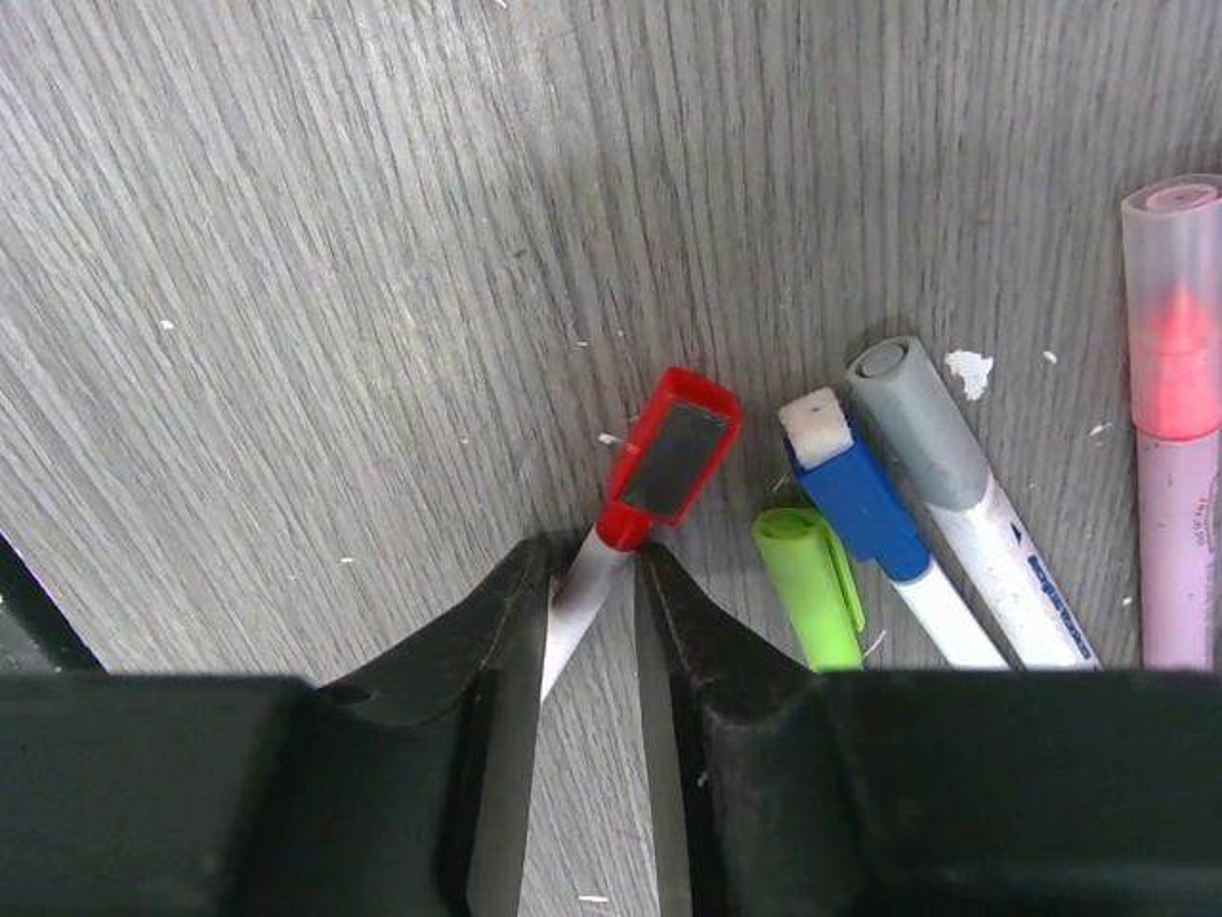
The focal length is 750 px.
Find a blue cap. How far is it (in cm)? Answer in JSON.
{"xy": [850, 491], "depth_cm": 12.4}
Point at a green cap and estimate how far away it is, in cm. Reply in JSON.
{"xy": [799, 545], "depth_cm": 13.2}
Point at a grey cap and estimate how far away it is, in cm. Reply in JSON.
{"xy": [902, 392], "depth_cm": 11.7}
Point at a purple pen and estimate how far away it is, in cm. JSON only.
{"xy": [1173, 218], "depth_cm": 10.1}
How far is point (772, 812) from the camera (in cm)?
4.3
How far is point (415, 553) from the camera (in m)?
0.151
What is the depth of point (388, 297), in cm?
12.2
